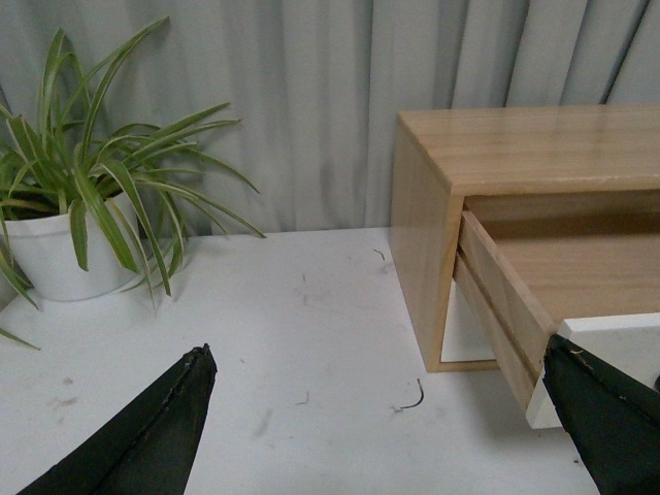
In this image, is pixel (x=195, y=218) over 87 centimeters away from the camera? Answer: No
Camera-to-pixel (x=448, y=257) range, in cm? Answer: Roughly 34.3 centimeters
Who is nearer to the camera, pixel (x=235, y=130) or the potted spider plant at (x=72, y=221)? Answer: The potted spider plant at (x=72, y=221)
distance from camera to pixel (x=428, y=58), in cm? Answer: Roughly 53.5 centimeters
Of the two, pixel (x=504, y=305) and pixel (x=378, y=397), which is closest to the camera? Answer: Pixel (x=504, y=305)
